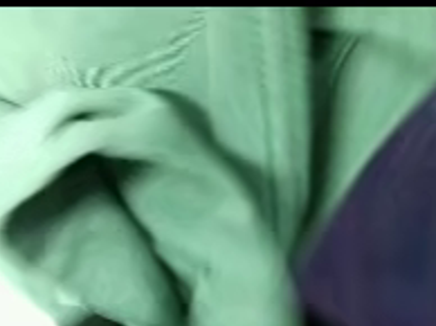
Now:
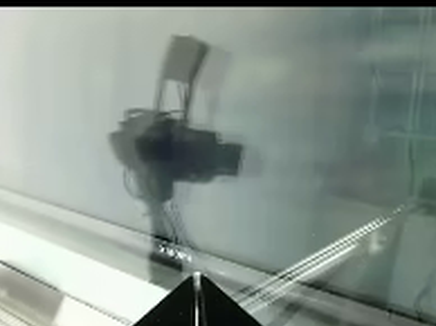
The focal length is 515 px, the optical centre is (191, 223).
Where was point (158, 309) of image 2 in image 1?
on the gripper
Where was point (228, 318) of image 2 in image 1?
on the gripper
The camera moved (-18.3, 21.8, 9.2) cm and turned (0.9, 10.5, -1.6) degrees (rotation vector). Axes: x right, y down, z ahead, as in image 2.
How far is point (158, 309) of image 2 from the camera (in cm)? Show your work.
In image 1: it moves with the camera, so can't triangulate
Depth by eye ≈ 13.8 cm
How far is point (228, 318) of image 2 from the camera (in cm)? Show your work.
In image 1: it moves with the camera, so can't triangulate
Depth by eye ≈ 13.1 cm
